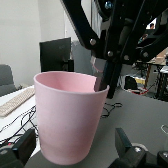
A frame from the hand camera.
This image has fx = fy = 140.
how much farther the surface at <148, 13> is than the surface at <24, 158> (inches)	1.0
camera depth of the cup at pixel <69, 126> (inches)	5.9
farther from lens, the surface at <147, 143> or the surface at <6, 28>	surface at <6, 28>
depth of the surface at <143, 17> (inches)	5.8
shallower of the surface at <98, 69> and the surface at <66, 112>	surface at <66, 112>
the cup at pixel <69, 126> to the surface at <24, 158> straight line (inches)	2.1
